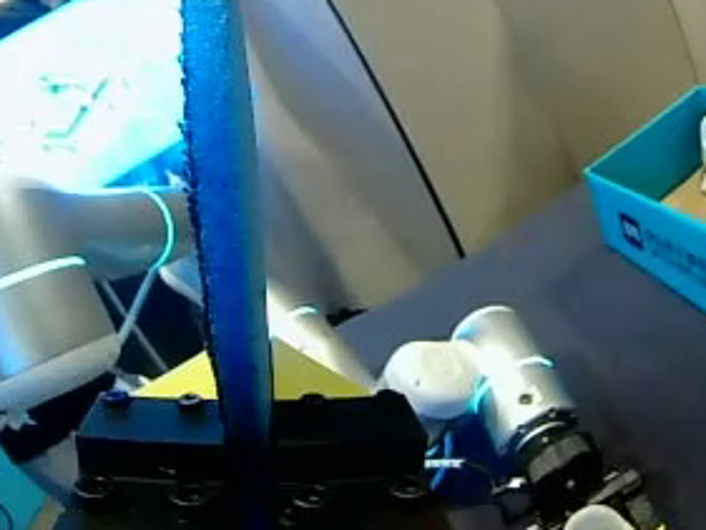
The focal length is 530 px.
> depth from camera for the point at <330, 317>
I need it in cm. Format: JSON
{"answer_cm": 253.5}
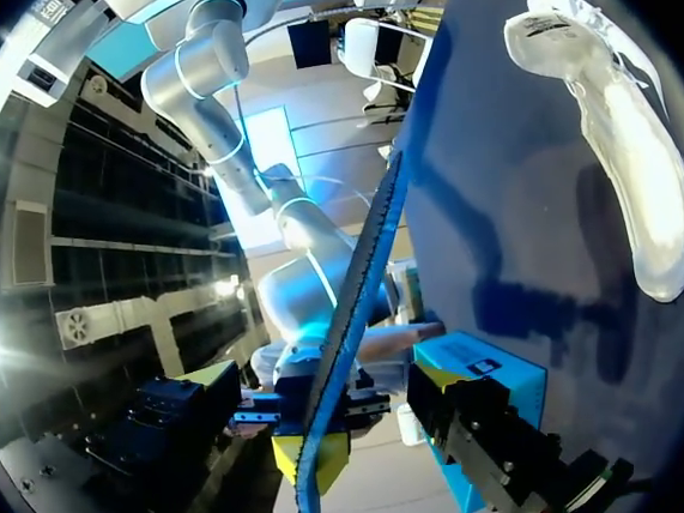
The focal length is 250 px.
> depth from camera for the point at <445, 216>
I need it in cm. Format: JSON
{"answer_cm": 61.4}
